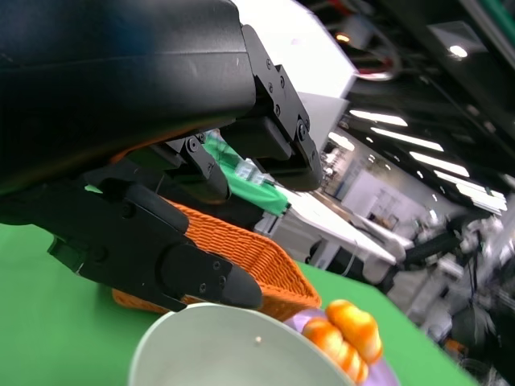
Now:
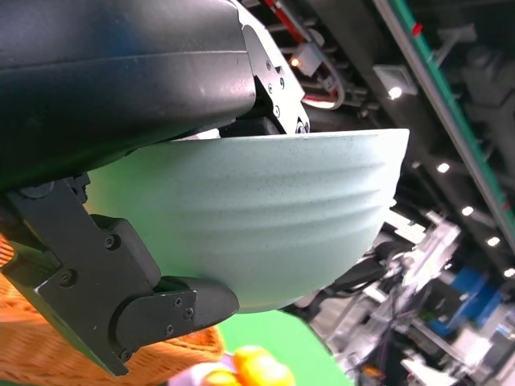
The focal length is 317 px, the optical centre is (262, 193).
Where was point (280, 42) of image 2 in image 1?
[324, 18]
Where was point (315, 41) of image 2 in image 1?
[361, 11]
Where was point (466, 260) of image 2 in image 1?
out of view
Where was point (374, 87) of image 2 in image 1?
[432, 48]
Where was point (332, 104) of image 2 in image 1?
[387, 74]
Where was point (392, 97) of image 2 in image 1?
[455, 57]
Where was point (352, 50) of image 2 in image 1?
[403, 13]
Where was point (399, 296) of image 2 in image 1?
[480, 265]
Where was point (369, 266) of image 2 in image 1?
[441, 236]
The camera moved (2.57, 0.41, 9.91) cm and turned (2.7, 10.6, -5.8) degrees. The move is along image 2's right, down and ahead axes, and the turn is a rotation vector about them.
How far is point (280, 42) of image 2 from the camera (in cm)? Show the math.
Same point in image 1: (324, 18)
Lens distortion: small
Corrected for the turn = (324, 18) rotated by (-2.7, -10.6, 5.8) degrees = (280, 45)
Shift in y = 45 − 42 = 3 px, too small to triangulate
Estimated depth ≈ 543.0 cm
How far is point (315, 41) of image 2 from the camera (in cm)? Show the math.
Same point in image 1: (361, 11)
Lens distortion: small
Corrected for the turn = (361, 11) rotated by (-2.7, -10.6, 5.8) degrees = (314, 45)
Shift in y = 45 − 41 = 4 px, too small to triangulate
Estimated depth ≈ 470.7 cm
